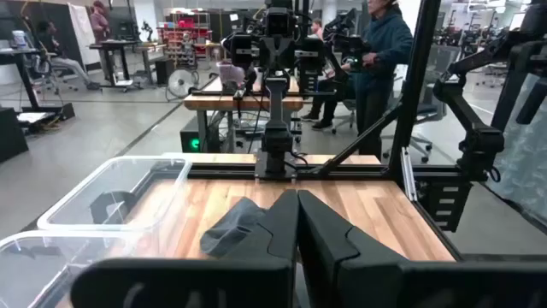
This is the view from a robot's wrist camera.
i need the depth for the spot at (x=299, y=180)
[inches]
~33.2 in
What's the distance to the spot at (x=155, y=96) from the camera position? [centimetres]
~521.3 cm
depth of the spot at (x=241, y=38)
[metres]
~0.563 m
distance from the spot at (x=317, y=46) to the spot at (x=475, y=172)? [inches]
~27.8 in
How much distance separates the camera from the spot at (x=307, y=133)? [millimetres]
~3476 mm
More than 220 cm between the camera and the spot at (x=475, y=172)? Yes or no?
no
